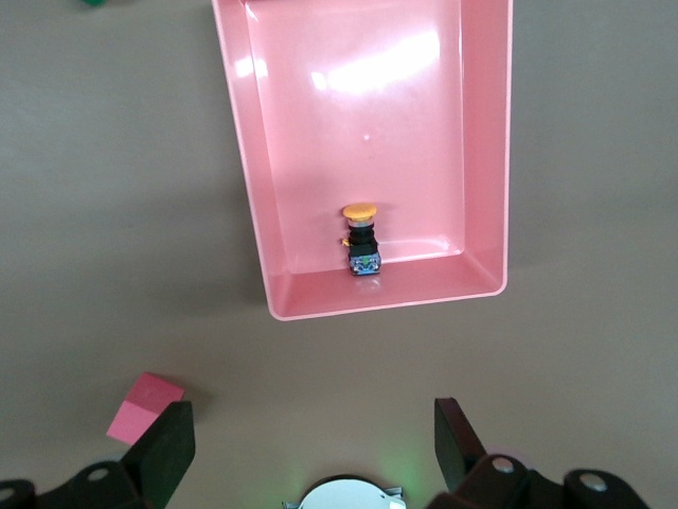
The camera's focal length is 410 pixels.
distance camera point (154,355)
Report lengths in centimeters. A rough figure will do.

54 cm

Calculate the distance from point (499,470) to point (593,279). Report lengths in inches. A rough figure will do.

20 in

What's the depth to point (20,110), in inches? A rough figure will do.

17 in

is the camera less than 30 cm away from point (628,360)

no

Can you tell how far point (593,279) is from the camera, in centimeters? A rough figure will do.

53 cm

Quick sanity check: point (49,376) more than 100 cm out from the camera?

no

